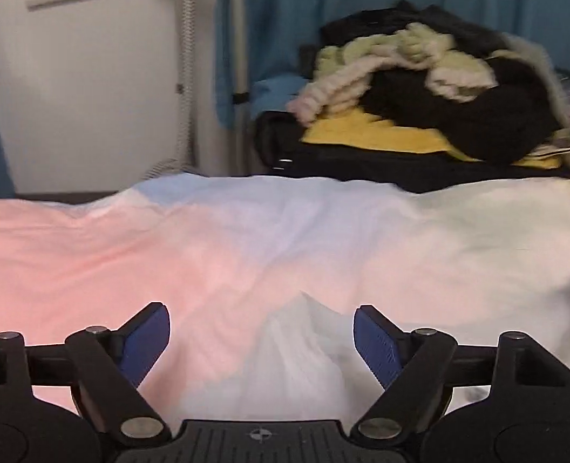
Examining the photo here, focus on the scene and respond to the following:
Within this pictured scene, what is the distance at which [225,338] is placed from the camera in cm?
19.7

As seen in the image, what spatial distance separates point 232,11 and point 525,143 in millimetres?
728

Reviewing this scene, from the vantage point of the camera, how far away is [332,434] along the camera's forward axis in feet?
0.200

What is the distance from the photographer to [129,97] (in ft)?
4.072

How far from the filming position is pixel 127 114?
1273 millimetres

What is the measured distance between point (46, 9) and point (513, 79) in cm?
144.2

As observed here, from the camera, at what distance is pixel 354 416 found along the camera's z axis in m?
0.168

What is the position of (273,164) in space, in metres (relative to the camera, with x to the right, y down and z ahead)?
(-0.024, -0.137, 0.829)

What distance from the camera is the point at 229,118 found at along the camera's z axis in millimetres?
1017

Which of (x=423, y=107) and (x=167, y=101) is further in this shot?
(x=167, y=101)

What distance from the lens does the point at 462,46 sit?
0.895m

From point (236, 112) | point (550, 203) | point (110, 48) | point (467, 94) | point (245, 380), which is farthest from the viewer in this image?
point (110, 48)

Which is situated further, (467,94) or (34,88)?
(34,88)

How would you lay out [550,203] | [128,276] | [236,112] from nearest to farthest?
[128,276], [550,203], [236,112]

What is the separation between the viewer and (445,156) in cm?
81.0

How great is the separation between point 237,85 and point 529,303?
2.762ft

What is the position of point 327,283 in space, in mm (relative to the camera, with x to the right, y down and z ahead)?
(25, 31, 241)

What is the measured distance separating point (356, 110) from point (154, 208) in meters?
0.758

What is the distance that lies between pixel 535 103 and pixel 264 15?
0.781 metres

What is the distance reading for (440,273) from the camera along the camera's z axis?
0.841 ft

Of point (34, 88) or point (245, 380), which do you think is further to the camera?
point (34, 88)

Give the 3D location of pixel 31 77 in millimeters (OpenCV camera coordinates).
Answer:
(-902, -548, 1166)

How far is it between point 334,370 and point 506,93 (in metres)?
0.835
